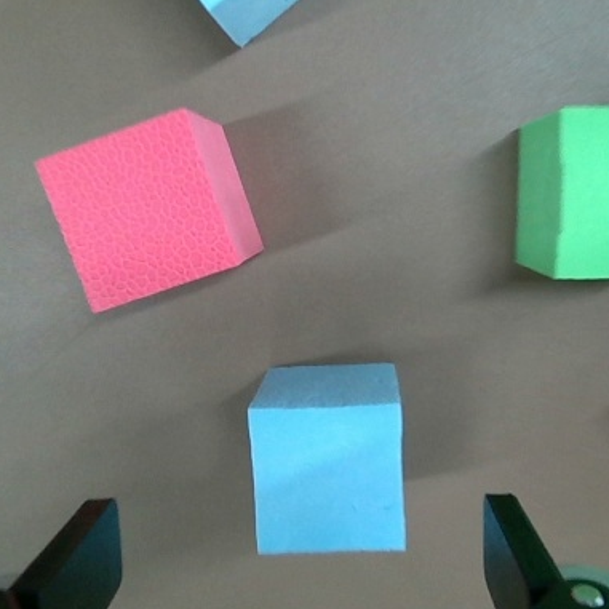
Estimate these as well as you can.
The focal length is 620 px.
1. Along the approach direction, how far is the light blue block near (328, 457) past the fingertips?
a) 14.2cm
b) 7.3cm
b) 7.3cm
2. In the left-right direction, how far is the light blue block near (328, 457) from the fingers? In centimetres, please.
0.6cm right
